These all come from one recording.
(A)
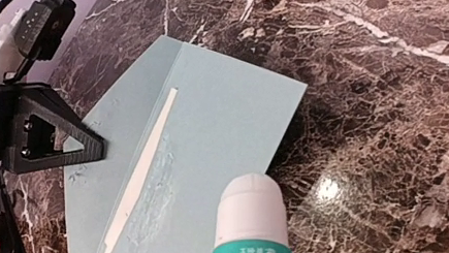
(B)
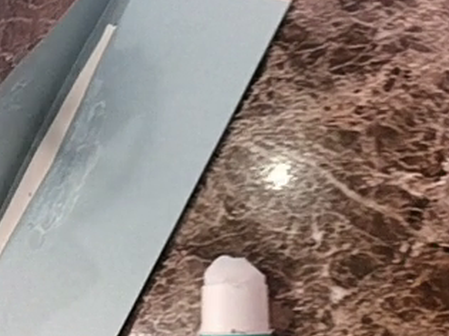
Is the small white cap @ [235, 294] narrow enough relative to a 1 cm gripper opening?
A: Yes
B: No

B: No

